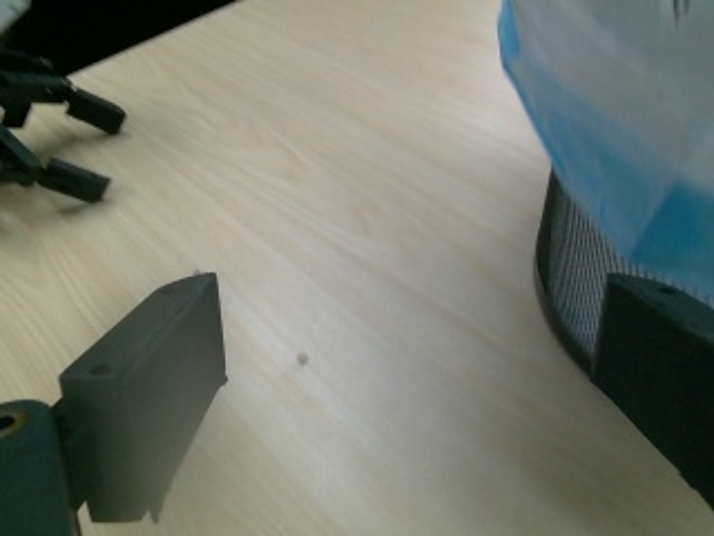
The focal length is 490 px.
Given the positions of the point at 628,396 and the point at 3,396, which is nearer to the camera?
the point at 628,396

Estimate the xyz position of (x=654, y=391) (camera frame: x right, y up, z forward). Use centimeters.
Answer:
(5.1, -2.1, 8.2)

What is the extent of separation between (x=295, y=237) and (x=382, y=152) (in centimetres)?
10.3

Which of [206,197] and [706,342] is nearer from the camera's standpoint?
[706,342]

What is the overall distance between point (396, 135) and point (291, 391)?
0.22m

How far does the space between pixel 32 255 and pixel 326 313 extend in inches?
8.26

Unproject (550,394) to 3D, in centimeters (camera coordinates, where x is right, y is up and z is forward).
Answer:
(9.6, -6.3, 23.9)

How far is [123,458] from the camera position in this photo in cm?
6.8

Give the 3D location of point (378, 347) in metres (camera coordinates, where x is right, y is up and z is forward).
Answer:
(0.012, -0.043, 0.264)

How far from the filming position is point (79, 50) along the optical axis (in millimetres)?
1343

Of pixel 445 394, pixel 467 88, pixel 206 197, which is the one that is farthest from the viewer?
pixel 467 88

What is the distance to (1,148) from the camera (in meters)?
0.31

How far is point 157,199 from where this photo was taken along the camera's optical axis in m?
0.35

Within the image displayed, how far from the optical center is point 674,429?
0.08 m

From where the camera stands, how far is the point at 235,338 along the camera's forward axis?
27.5cm

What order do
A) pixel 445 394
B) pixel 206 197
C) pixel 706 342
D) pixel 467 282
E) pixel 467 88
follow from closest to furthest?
pixel 706 342
pixel 445 394
pixel 467 282
pixel 206 197
pixel 467 88

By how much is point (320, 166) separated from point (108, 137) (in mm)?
192

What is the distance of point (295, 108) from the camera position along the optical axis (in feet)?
1.36

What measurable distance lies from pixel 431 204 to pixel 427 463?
17.2cm

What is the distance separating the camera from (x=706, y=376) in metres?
0.07

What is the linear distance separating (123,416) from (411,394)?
0.635ft

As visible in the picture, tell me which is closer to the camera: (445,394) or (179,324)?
(179,324)

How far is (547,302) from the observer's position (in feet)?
0.86
